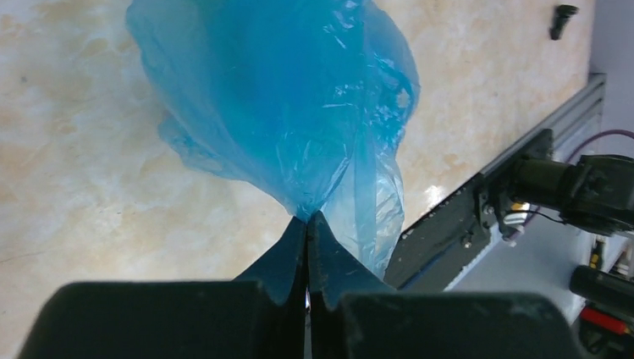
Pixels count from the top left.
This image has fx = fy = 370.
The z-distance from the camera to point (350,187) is 14.7 cm.
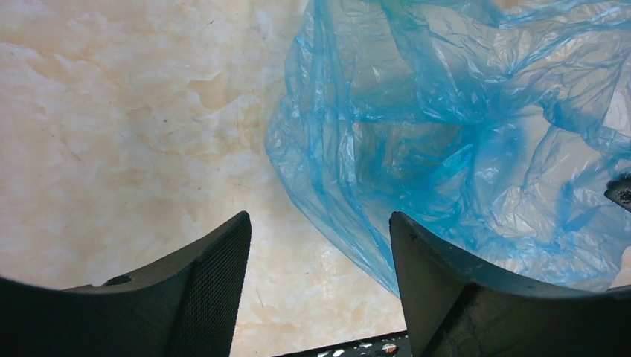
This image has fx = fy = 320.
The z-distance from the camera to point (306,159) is 29.4 cm.
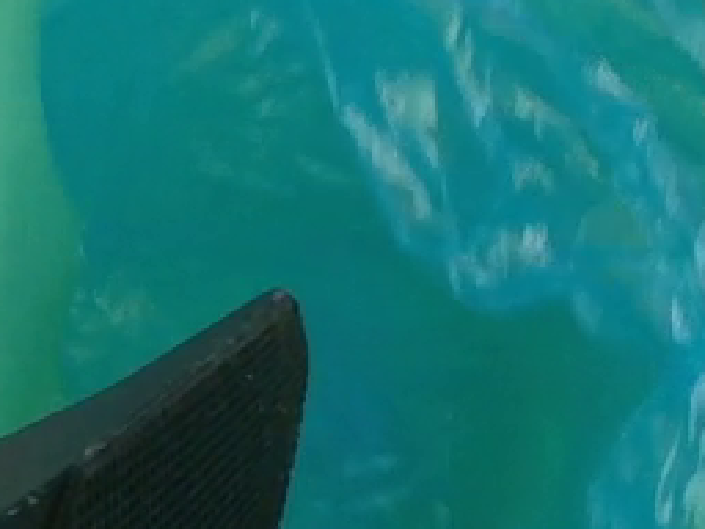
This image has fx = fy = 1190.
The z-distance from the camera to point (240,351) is 13.0 cm.
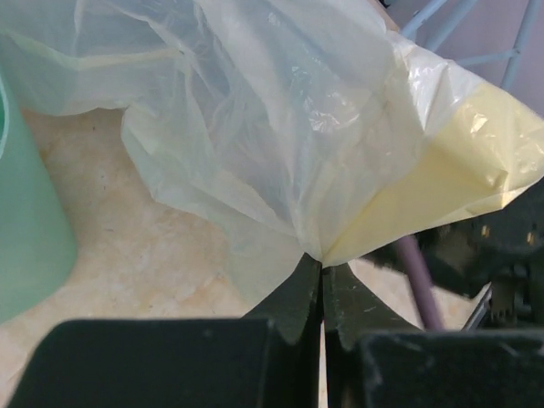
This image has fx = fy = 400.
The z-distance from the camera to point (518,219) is 18.2 cm.
